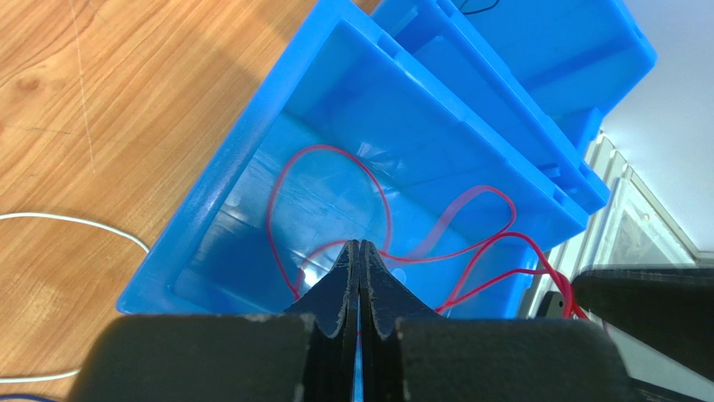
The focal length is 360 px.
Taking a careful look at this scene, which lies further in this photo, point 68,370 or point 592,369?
point 68,370

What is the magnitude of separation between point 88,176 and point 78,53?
0.071 meters

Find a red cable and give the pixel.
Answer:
(336, 149)

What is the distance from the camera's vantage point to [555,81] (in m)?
0.342

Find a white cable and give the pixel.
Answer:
(76, 220)

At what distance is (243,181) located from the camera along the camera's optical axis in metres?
0.238

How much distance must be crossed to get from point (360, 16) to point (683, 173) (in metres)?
0.476

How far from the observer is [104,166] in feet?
0.674

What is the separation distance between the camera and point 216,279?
22.5 centimetres

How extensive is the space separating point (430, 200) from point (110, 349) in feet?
0.870

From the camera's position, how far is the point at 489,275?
0.296 metres

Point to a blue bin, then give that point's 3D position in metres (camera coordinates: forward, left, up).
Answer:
[243, 159], at (0.134, 0.044, 0.016)

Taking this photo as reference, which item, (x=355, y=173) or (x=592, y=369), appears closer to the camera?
(x=592, y=369)

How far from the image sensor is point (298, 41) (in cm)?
14.7

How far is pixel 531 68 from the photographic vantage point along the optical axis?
345mm

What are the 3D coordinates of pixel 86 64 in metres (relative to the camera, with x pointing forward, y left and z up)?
(0.206, 0.158, 0.080)

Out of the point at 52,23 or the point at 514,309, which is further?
the point at 514,309

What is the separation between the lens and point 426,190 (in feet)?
0.893

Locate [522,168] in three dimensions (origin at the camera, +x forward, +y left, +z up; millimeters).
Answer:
(201, -89, 20)

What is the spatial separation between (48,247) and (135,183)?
0.173ft
